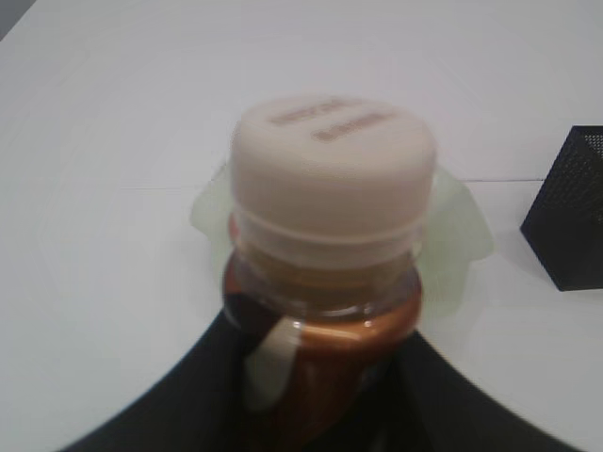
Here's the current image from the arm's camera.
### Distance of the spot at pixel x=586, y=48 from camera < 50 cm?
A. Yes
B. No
B

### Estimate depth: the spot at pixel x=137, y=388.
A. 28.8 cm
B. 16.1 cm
A

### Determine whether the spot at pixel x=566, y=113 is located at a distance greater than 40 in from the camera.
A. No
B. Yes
A

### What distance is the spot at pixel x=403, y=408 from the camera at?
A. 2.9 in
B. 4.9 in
A

